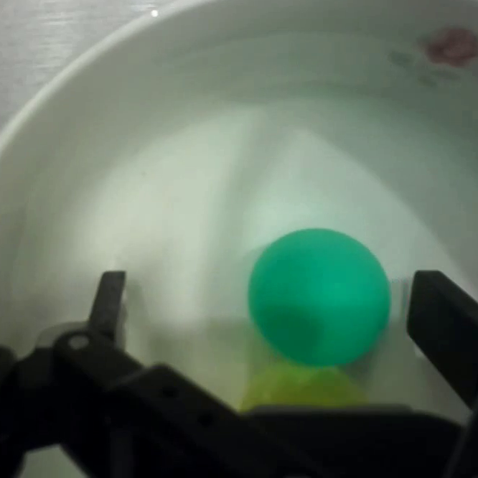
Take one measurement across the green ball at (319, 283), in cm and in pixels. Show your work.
Real size: about 4.3 cm
Opposite edges: (319, 229), (319, 365)
Size in pixels = 365 - 229 = 136 px
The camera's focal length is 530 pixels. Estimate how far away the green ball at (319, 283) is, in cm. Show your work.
Distance from the camera = focal length * real size / size in pixels = 530 * 4.3 / 136 = 16.8 cm
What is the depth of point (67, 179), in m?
0.139
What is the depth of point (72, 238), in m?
0.155
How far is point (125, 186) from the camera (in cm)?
15.9
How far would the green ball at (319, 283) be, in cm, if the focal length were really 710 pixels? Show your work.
Distance from the camera = focal length * real size / size in pixels = 710 * 4.3 / 136 = 22.4 cm
